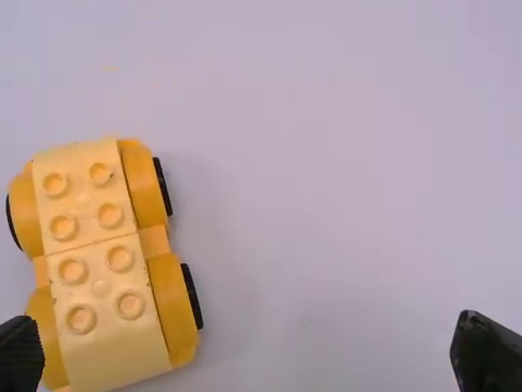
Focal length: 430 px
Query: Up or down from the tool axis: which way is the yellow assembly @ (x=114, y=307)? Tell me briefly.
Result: Move down.
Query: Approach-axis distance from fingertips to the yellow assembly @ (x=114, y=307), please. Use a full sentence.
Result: Along the tool axis, the yellow assembly @ (x=114, y=307) sits beyond the tool tip by 37 mm.
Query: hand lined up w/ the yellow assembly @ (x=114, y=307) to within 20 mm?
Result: no
